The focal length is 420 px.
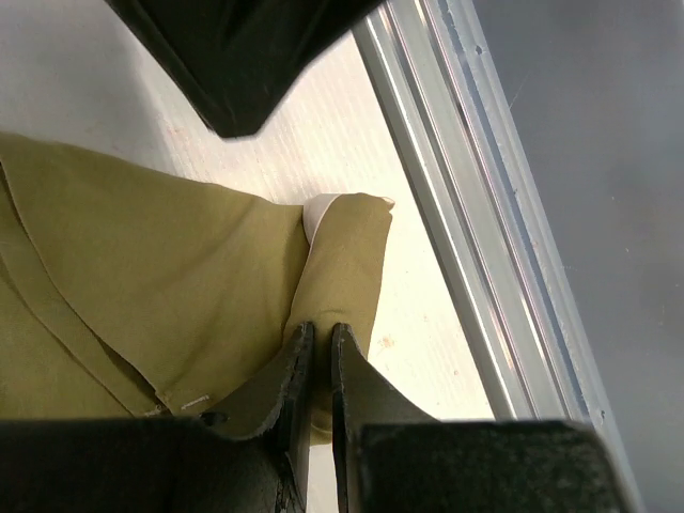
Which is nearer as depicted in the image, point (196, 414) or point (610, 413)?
point (196, 414)

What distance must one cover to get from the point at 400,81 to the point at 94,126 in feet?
0.467

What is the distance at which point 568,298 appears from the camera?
0.267 m

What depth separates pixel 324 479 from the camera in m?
0.161

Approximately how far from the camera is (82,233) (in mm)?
118

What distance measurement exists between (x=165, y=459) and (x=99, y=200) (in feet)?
0.340

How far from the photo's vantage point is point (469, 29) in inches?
9.66

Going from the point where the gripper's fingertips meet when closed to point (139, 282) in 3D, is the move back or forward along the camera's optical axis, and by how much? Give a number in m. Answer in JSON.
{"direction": "back", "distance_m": 0.025}

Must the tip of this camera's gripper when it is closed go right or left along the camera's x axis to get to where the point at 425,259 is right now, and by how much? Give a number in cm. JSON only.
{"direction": "right", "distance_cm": 4.6}

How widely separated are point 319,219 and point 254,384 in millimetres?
79

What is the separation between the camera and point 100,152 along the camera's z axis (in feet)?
0.437

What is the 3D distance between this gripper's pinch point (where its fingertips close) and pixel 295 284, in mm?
21

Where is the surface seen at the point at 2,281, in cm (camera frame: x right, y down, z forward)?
(-9.4, 0.6, 11.2)

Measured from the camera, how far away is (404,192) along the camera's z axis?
20.5 centimetres

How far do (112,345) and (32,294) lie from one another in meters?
0.025

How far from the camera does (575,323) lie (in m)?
0.268

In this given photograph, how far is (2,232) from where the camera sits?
0.361ft

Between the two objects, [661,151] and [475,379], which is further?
[661,151]

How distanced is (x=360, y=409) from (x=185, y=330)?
7.5 centimetres

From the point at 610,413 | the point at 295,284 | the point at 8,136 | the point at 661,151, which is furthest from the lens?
the point at 661,151

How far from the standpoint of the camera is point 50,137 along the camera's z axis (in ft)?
0.414

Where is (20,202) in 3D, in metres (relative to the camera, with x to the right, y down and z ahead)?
(-0.088, -0.015, 0.110)

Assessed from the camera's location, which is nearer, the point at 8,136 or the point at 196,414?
the point at 196,414

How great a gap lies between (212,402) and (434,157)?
17.5cm

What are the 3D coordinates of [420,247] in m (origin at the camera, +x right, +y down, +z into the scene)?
(0.035, -0.006, 0.207)

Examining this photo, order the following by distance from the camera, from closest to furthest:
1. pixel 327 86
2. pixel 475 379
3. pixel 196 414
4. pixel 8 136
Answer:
1. pixel 196 414
2. pixel 8 136
3. pixel 327 86
4. pixel 475 379

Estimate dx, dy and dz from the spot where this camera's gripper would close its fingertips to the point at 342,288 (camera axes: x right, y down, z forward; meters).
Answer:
(0.006, -0.015, -0.002)
